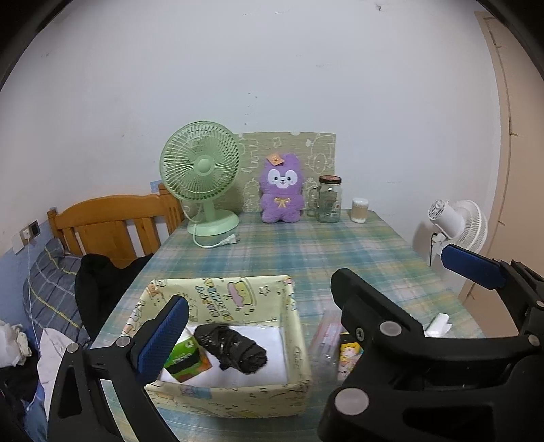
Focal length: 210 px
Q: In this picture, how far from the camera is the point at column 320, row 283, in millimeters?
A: 398 mm
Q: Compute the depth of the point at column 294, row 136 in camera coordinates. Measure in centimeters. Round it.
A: 64 cm
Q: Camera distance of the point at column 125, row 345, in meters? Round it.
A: 0.06 m
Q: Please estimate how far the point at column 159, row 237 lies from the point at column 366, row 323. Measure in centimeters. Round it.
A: 88 cm
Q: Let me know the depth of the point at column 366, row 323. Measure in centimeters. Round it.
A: 6 cm
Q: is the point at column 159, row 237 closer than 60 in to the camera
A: yes
